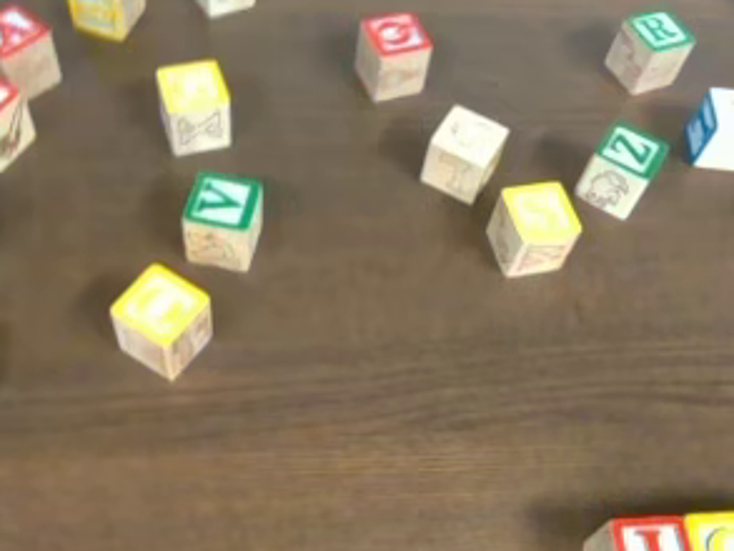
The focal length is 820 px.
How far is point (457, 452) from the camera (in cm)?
35.3
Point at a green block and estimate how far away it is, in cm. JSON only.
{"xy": [630, 146], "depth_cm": 41.0}
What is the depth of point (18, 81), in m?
0.415
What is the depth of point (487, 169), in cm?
40.5
